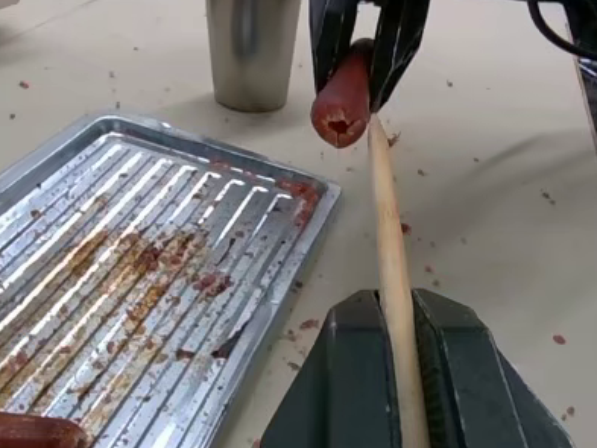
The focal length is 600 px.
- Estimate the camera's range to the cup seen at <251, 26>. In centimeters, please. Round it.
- Looks like 36 cm.
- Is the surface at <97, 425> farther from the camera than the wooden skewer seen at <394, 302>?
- yes
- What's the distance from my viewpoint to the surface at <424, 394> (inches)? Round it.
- Close to 3 in.
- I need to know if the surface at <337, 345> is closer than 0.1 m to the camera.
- yes
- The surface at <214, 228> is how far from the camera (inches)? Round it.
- That's 11 in.
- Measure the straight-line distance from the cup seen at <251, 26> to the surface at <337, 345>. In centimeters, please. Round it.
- Straight line: 31 cm.
